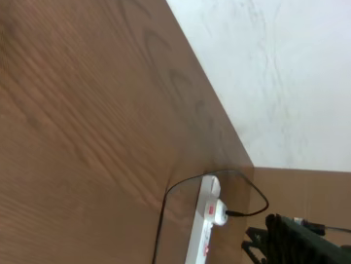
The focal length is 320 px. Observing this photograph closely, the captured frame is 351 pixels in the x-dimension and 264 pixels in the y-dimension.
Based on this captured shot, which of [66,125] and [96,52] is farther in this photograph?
[96,52]

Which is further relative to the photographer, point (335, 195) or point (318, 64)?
point (335, 195)

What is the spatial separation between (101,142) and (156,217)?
0.21m

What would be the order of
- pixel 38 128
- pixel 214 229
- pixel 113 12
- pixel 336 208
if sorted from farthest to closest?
pixel 336 208, pixel 214 229, pixel 113 12, pixel 38 128

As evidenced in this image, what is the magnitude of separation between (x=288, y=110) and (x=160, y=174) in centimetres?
42.9

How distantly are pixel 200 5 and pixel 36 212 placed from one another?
0.45 m

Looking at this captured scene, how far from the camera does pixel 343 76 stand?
696 millimetres

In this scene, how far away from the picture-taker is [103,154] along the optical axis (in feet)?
1.42

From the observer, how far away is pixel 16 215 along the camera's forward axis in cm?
30.9

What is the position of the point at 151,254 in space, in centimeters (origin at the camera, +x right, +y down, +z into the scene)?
(-4.3, 21.5, 56.1)

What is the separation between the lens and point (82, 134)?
39.3 centimetres

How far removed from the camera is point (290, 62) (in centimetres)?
68.2

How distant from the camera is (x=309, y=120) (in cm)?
86.6

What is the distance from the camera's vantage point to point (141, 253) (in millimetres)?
528

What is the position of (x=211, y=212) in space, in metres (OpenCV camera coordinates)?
(0.073, 0.169, 0.697)

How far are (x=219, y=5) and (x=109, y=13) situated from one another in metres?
0.23

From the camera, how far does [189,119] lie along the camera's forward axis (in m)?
0.69
